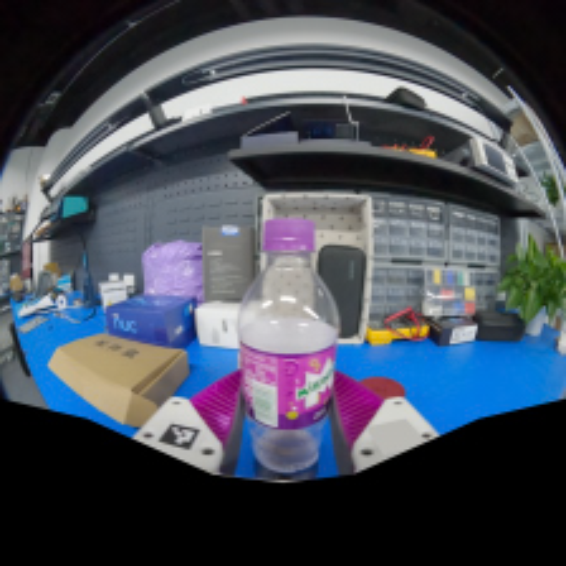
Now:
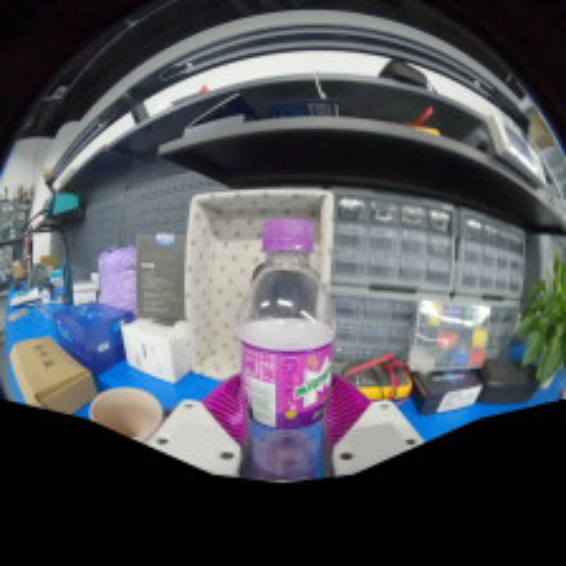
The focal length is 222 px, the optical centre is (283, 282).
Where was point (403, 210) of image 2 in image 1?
[409, 206]
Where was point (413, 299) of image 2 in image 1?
[420, 268]
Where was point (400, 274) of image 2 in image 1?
[410, 251]
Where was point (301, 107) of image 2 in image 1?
[330, 126]
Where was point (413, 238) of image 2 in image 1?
[417, 226]
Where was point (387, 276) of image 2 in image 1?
[402, 253]
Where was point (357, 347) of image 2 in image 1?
[385, 305]
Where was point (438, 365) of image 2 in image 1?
[444, 312]
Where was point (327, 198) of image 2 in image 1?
[368, 200]
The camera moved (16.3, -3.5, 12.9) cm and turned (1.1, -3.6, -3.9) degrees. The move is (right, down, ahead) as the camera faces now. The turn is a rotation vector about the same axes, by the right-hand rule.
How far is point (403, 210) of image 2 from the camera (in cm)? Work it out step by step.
Same point in image 1: (409, 206)
Lens distortion: too large to triangulate
Depth ≈ 36.5 cm
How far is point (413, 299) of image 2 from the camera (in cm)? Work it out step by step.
Same point in image 1: (420, 268)
Lens distortion: too large to triangulate
Depth ≈ 37.6 cm
